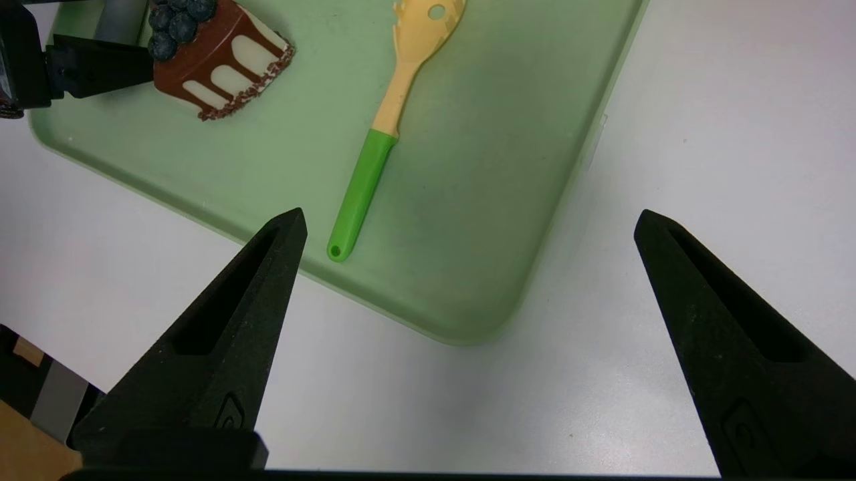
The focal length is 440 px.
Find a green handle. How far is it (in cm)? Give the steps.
Location: (378, 144)
Endpoints: (332, 260), (384, 133)
Size in pixels = sqrt((384 - 332)^2 + (260 - 133)^2) = 137 px
True size ≈ 7.7 cm
Depth = focal length * true size / size in pixels = 440 * 7.7 / 137 = 24.7 cm
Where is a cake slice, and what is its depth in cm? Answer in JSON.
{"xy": [221, 55], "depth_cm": 23.8}
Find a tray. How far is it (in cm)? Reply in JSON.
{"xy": [512, 87], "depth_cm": 23.4}
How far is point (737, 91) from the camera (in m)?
0.21
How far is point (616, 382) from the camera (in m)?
0.21
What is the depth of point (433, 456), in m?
0.24
